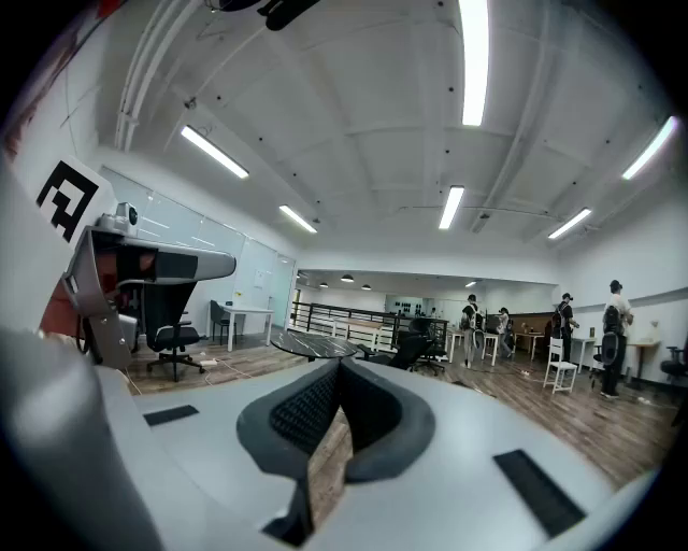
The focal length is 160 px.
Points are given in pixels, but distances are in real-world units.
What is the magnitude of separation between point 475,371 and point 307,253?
18.087 feet

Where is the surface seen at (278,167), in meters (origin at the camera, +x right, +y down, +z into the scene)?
(-1.299, -2.251, 2.745)

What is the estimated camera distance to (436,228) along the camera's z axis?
154.57 inches

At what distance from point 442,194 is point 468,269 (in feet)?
6.412

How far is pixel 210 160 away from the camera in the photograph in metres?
2.167

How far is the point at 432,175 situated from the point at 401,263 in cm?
222.4

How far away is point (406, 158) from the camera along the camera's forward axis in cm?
236.9

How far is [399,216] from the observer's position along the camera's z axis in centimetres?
406.9

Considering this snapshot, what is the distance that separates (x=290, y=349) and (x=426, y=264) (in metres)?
3.869

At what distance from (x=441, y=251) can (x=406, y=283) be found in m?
1.853

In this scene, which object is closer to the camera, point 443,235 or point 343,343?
point 343,343

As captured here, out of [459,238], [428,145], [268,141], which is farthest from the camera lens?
[459,238]

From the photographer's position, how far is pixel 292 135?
2.136 meters

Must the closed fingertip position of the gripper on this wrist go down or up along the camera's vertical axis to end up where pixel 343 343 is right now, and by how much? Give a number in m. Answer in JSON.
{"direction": "down", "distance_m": 0.578}

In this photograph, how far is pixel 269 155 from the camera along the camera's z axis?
2.470m

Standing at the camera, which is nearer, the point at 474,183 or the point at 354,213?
the point at 474,183

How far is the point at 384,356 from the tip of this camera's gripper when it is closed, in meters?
2.211

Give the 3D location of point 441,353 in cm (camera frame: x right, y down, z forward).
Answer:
(178.2, 135.4, 254.3)

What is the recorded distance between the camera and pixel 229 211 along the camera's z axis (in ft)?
9.822

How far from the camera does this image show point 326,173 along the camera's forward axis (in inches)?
119.28

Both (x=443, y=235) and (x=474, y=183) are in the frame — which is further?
(x=443, y=235)

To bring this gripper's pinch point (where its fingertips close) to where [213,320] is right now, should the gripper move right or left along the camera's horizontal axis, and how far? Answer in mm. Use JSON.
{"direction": "left", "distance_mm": 2408}

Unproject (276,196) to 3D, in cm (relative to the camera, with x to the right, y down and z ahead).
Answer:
(-161.6, -200.7, 350.1)

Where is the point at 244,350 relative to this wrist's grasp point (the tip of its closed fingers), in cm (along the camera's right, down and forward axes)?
(-176.4, 121.5, 238.9)

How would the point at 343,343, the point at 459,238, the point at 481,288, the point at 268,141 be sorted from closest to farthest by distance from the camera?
the point at 343,343
the point at 268,141
the point at 459,238
the point at 481,288

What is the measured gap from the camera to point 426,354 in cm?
267.1

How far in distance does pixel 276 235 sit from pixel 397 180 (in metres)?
3.419
